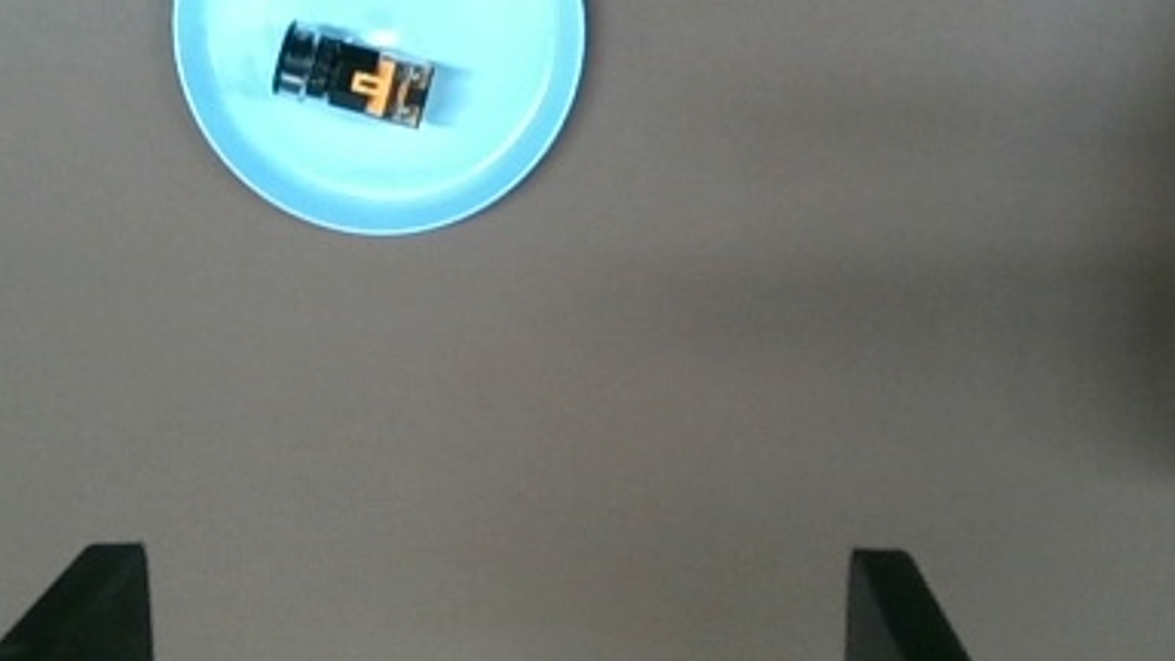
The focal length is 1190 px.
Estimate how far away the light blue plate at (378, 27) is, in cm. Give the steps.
Actual size ~ 18.4 cm
Opposite edges: (175, 27), (582, 27)
Size in pixels = 582 - 175 = 407 px
Distance from the camera = focal length * actual size / size in pixels = 1190 * 18.4 / 407 = 53.8 cm
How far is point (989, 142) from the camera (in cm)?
55.9
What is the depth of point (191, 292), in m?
0.571
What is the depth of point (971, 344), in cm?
57.4
